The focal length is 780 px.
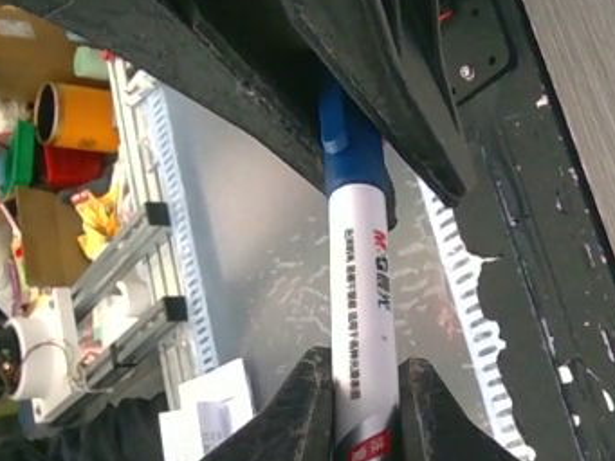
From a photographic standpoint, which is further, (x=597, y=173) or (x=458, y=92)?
(x=458, y=92)

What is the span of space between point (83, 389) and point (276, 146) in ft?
3.110

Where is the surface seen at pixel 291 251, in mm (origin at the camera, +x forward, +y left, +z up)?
(724, 12, -20)

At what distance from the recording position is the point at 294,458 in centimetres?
9.2

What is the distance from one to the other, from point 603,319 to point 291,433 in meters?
0.407

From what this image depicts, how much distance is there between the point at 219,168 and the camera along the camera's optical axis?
2.745ft

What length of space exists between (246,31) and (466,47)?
1.456 feet

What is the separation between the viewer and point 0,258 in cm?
311.3

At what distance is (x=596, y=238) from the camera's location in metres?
0.469

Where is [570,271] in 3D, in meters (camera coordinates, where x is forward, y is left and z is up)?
(0.482, -0.168, -0.026)

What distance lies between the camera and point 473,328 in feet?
1.783

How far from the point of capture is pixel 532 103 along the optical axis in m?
0.513

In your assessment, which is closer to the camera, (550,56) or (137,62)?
(137,62)

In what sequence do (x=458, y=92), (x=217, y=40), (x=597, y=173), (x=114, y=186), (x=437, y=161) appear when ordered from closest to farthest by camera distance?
1. (x=217, y=40)
2. (x=437, y=161)
3. (x=597, y=173)
4. (x=458, y=92)
5. (x=114, y=186)

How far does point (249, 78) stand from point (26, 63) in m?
3.061

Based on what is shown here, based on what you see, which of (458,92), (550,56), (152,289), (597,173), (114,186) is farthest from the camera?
(114,186)

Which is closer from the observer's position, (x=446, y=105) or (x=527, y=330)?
(x=446, y=105)

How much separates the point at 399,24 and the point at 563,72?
1.289 ft

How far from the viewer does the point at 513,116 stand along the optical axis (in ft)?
1.725

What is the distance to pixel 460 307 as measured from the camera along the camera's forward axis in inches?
21.85

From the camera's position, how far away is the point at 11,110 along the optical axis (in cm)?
305.6

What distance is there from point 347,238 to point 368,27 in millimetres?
34

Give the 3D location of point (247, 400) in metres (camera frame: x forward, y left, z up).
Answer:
(0.757, 0.055, -0.165)
